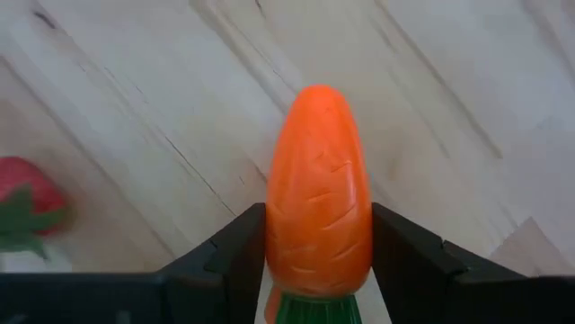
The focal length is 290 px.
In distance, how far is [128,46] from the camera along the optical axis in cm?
13.2

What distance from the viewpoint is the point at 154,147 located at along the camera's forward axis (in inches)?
5.30

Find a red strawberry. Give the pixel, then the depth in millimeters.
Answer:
(22,211), 103 millimeters

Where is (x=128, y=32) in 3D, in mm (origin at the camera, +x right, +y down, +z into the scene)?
(-73, -59, 132)

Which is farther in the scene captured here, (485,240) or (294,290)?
(485,240)

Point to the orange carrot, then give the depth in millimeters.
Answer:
(319, 193), 94 millimeters

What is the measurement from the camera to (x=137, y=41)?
0.132 meters

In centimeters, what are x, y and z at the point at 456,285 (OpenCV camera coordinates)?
(3.2, 2.3, 5.6)

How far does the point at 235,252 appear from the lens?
6.7cm

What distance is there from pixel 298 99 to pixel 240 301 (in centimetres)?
7.3

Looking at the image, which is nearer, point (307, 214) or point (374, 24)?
point (307, 214)

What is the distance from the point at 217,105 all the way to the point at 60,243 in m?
0.093

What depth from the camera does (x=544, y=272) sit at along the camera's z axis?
153mm

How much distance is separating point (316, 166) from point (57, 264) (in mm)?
125

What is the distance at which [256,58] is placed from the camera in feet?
0.448

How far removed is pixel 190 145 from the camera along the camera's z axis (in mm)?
136

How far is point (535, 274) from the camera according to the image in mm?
153

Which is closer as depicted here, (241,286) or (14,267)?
(241,286)

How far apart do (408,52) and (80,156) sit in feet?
0.543
